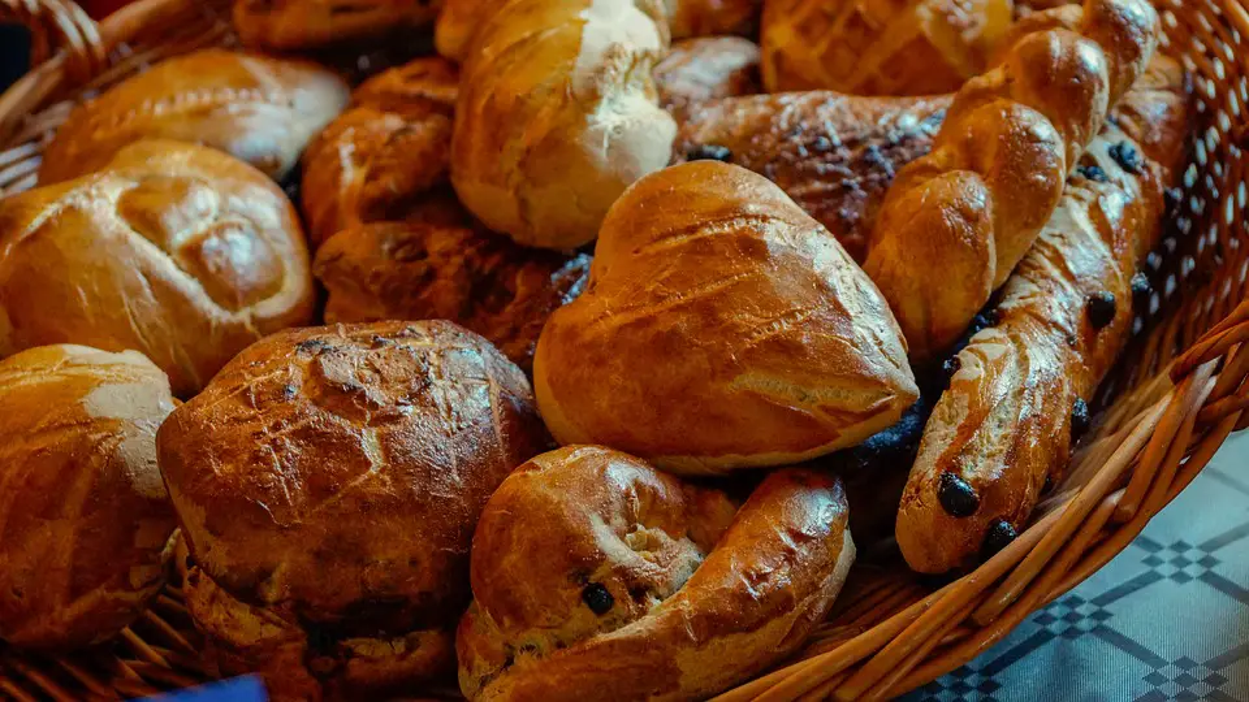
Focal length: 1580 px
need width of the round bread roll at (x=721, y=333)
Answer:
It's about 9.8 centimetres across.
Q: distance between the baguette at (x=1045, y=341) and the round bread roll at (x=721, y=333)?
Answer:
Roughly 10.7 centimetres.
